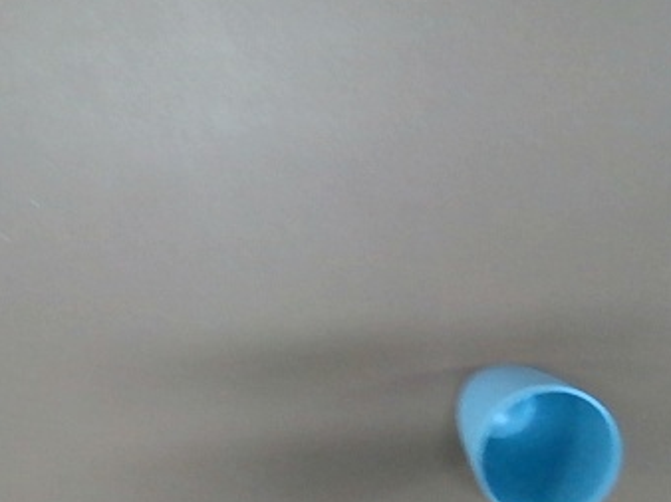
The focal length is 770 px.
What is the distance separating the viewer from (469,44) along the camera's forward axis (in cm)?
50.4

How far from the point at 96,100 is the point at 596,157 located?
0.323 metres

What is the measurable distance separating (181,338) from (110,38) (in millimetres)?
199

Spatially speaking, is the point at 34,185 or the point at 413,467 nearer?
the point at 34,185

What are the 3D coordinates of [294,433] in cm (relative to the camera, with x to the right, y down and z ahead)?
(-2.8, 12.6, 52.2)

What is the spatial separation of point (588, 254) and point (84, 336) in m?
0.339

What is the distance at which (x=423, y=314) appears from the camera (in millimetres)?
520

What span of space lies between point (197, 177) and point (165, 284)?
74mm

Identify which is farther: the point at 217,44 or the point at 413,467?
the point at 413,467

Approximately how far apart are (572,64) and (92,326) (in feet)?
1.159

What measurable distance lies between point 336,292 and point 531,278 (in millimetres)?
128

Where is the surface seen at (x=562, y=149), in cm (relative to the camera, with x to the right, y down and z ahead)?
(14.4, -6.4, 51.5)

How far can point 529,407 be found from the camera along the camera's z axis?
522 millimetres

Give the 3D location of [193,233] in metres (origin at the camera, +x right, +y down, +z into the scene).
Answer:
(-0.094, -0.011, 0.503)

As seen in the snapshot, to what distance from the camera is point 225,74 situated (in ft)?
1.622

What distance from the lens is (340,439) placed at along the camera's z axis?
525 millimetres

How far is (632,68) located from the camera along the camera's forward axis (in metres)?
0.512

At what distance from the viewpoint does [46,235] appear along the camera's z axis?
1.628 ft

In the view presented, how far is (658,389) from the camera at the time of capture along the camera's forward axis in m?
0.536

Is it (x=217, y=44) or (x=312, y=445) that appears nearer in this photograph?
(x=217, y=44)

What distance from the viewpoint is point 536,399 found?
0.518m
